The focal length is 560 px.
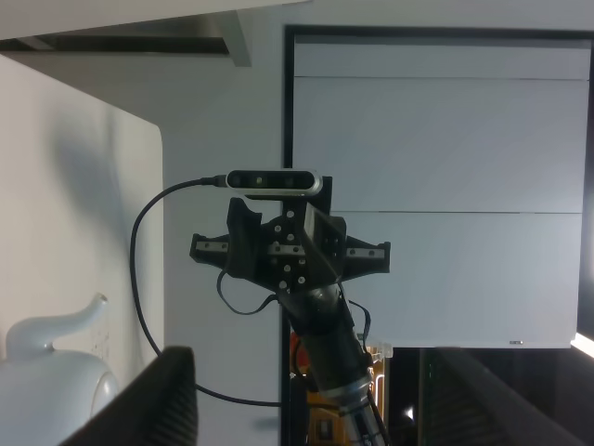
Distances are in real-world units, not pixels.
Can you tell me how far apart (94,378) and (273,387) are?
3.646ft

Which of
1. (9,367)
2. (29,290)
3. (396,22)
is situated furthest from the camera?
(396,22)

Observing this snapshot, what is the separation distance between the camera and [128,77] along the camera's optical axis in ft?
4.360

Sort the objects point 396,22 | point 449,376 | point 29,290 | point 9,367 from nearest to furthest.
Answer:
point 449,376, point 9,367, point 29,290, point 396,22

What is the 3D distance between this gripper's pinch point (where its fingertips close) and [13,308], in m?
0.359

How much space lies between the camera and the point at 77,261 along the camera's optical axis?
51.5cm

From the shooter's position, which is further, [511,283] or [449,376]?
[511,283]

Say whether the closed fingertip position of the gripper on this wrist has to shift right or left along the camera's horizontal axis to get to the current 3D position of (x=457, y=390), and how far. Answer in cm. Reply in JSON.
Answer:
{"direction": "right", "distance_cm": 2.4}

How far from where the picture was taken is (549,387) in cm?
227.3

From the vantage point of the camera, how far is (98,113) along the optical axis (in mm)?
555

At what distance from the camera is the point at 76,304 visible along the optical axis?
518mm

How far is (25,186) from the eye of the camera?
422mm

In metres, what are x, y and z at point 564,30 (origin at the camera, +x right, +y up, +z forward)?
(0.641, 0.479, 1.387)

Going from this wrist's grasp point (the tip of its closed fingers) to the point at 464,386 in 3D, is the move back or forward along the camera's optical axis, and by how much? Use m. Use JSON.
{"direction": "back", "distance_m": 0.025}

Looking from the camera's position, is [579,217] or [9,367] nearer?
[9,367]

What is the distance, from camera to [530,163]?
1.408 meters

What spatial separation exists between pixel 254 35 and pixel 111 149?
2.764 ft

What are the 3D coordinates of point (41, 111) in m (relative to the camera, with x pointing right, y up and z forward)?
(-0.203, 0.089, 0.441)

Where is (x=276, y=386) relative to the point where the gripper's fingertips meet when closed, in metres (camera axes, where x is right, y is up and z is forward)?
(-0.068, -0.368, 1.278)

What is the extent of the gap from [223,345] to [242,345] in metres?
0.047

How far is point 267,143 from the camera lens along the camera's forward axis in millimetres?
1382

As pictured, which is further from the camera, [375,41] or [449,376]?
[375,41]

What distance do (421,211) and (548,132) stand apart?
14.24 inches

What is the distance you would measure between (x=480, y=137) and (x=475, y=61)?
18.3 cm

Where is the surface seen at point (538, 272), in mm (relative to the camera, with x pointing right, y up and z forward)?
(599, -117, 1438)

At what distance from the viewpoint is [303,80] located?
1376 millimetres

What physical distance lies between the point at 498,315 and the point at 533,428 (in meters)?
1.451
